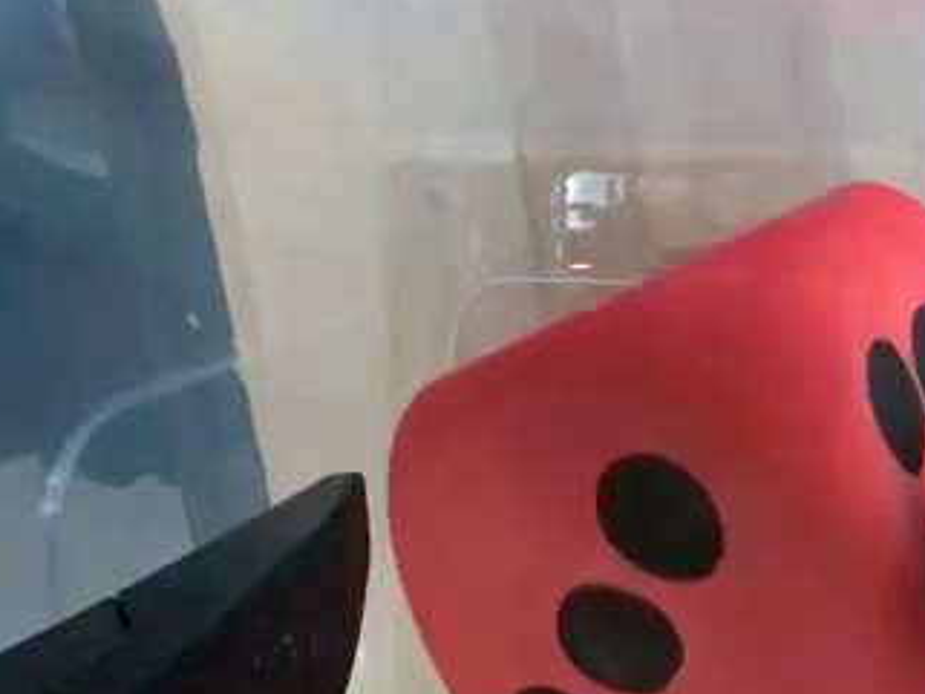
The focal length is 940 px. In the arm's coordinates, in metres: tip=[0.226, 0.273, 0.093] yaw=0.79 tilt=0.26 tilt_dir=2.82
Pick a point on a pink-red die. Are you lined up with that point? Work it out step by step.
Pink-red die: at (716, 603)
Spot straight below the gripper: (684, 523)
Error right in the picture ≈ 0.003 m
Error up in the picture ≈ -0.009 m
Picture right, in the arm's axes = (cos(yaw), sin(yaw)) = (cos(0.79), sin(0.79)) = (0.704, 0.710)
Picture up, in the arm's axes = (-sin(yaw), cos(yaw)) = (-0.710, 0.704)
Move = error right * picture right + error up * picture up = 0.003 * (0.704, 0.710) + (-0.009) * (-0.710, 0.704) = (0.009, -0.004) m
Target = tip + move = (0.226, 0.273) + (0.009, -0.004) = (0.235, 0.269) m
Length of the move = sqrt(0.009^2 + (-0.004)^2) = 0.010 m
Lined up (within 0.02 m)? 0.010 < 0.02, so yes
